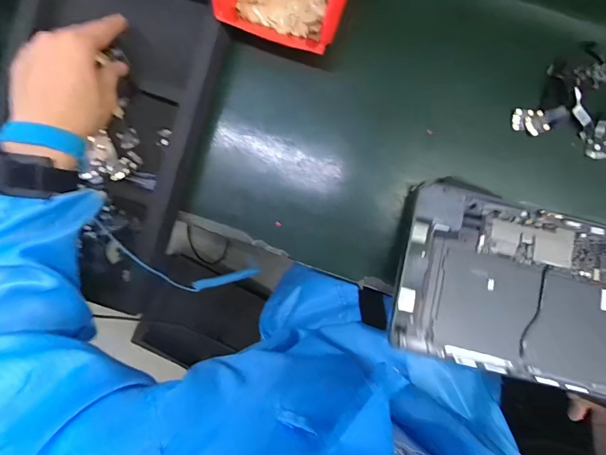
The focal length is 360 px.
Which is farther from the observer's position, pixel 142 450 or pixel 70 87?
pixel 70 87

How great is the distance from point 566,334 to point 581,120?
0.219 meters

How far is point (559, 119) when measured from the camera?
0.356 meters

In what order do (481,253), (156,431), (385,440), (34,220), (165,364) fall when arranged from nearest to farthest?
1. (385,440)
2. (156,431)
3. (34,220)
4. (481,253)
5. (165,364)

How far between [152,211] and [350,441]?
12.27 inches

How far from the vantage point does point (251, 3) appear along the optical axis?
1.286 feet

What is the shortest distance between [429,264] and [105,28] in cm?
38.8

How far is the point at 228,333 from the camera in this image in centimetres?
110.2

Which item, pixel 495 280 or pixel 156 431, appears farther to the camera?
pixel 495 280

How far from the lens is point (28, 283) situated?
315 millimetres

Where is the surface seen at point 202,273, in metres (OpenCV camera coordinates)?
(-0.307, 0.144, 1.152)

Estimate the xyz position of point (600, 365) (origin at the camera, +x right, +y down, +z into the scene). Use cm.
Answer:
(27.6, 12.7, 31.1)

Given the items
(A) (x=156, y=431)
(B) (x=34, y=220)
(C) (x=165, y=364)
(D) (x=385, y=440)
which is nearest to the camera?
(D) (x=385, y=440)

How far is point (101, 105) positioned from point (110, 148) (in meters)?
0.069

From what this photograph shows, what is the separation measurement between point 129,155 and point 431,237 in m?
0.348

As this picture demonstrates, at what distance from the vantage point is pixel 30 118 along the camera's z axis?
338mm

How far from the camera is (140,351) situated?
1.180m

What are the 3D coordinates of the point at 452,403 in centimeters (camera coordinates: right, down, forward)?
(16.2, 19.0, 37.7)

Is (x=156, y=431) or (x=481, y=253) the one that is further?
(x=481, y=253)

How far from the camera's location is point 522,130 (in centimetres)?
37.2

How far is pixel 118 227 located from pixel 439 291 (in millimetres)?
360

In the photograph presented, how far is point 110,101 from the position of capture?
38.5 centimetres

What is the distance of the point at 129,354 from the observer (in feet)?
3.817
